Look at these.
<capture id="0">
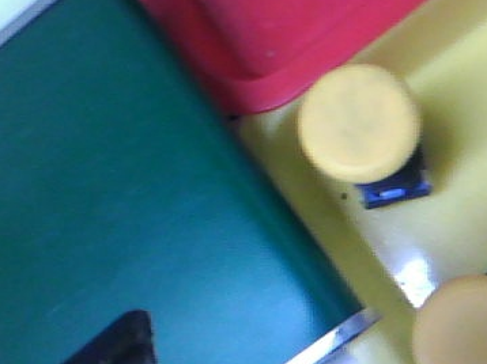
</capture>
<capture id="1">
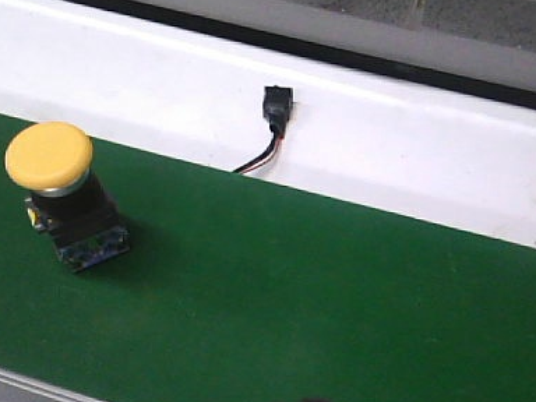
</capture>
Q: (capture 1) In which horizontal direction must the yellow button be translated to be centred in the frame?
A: right
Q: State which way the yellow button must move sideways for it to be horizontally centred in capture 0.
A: left
